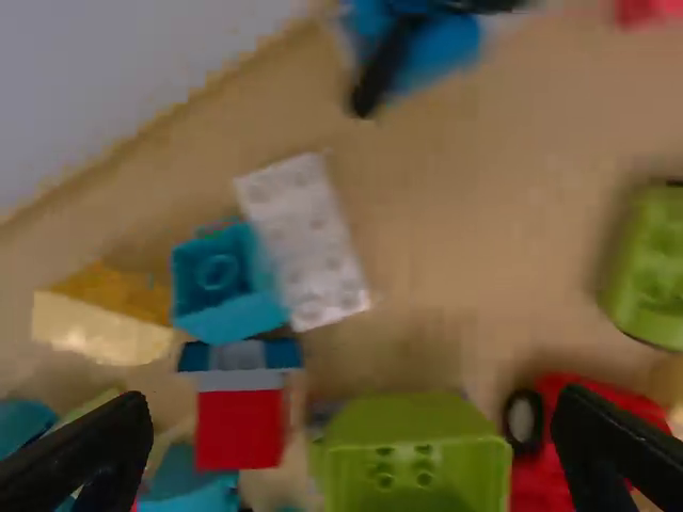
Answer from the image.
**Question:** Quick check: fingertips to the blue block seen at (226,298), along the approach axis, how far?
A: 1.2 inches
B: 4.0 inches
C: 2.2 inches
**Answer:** C

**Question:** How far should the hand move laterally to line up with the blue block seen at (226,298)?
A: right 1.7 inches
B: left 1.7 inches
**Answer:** B

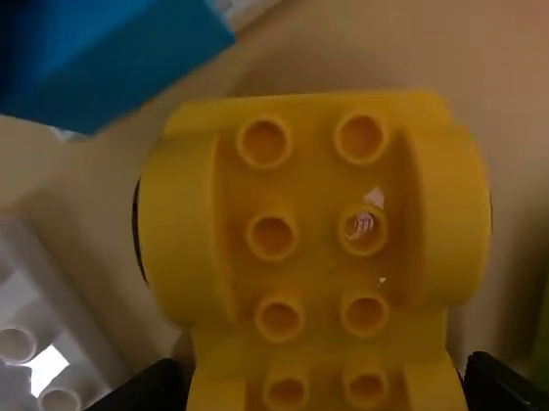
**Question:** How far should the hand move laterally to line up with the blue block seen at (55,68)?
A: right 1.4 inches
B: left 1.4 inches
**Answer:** B

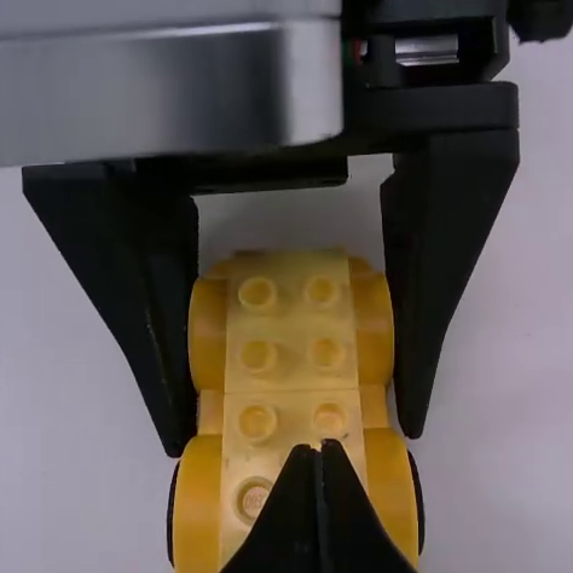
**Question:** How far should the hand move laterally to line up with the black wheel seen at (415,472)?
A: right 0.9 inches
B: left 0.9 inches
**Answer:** A

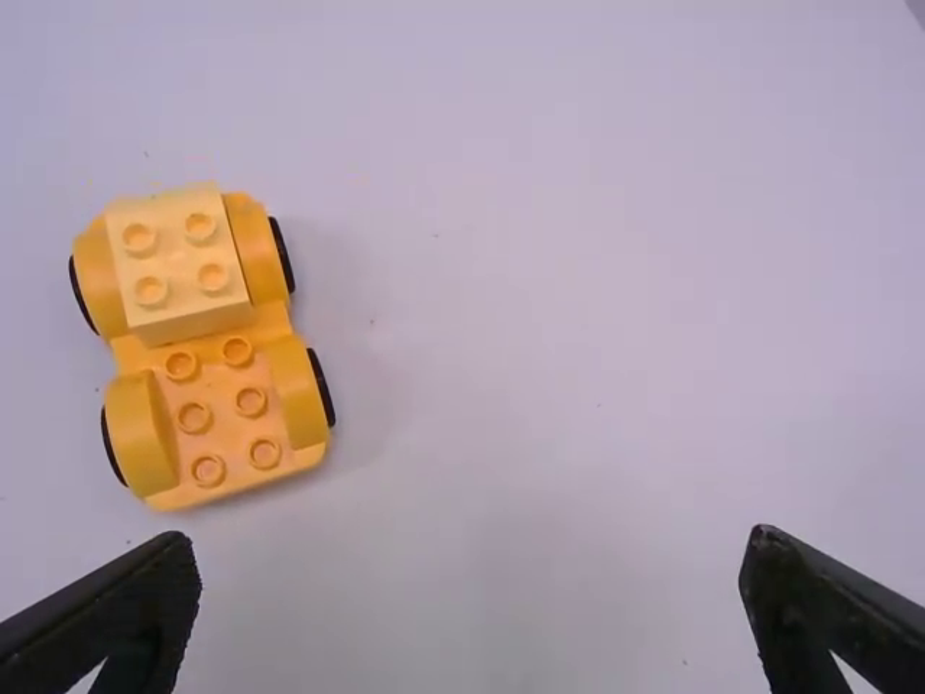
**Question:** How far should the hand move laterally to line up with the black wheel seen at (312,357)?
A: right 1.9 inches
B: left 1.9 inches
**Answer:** B

